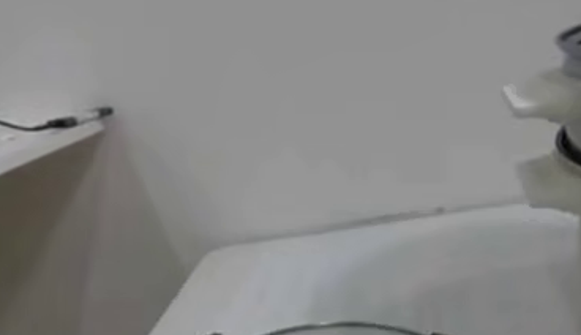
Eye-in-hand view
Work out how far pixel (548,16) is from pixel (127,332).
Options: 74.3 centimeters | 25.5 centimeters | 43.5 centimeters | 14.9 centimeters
74.3 centimeters
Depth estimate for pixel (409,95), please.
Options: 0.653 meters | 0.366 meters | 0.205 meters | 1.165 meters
0.653 meters
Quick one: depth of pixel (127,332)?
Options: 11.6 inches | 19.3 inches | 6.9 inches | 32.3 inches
32.3 inches
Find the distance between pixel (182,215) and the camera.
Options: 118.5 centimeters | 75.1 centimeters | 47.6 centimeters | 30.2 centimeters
75.1 centimeters
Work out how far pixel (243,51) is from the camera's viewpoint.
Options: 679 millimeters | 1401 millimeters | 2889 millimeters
679 millimeters
